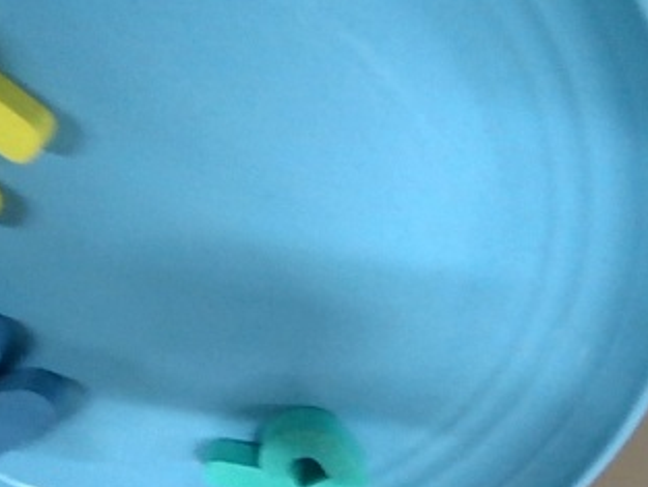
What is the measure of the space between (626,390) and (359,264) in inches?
2.36

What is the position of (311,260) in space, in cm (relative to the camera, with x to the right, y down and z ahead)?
(-0.3, 0.4, 16.6)

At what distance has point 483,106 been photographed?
0.15 metres

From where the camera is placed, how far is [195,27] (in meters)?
0.14

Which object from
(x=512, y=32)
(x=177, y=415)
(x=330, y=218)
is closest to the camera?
(x=512, y=32)

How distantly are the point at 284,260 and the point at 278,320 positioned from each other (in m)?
0.01

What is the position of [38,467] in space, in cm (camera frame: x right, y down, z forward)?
(-6.9, 5.4, 19.0)

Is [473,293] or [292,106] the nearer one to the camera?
[292,106]

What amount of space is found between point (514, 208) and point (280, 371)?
0.06 m

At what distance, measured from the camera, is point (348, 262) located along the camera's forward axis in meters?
0.17

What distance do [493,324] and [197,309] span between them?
64 mm

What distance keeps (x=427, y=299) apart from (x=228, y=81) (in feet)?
0.20

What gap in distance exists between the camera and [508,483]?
0.603 ft

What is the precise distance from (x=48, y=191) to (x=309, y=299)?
0.188 feet

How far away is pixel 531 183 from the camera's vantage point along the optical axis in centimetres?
15.7

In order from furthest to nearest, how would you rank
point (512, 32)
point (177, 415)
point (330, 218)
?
point (177, 415)
point (330, 218)
point (512, 32)

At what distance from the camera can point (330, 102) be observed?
14.9 cm

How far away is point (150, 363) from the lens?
177 mm

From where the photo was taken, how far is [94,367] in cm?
17.7

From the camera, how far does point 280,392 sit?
0.18m

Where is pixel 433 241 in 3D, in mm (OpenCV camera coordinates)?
(22, 0, 165)

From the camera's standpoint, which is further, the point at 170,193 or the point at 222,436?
the point at 222,436

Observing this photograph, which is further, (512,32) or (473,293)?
(473,293)
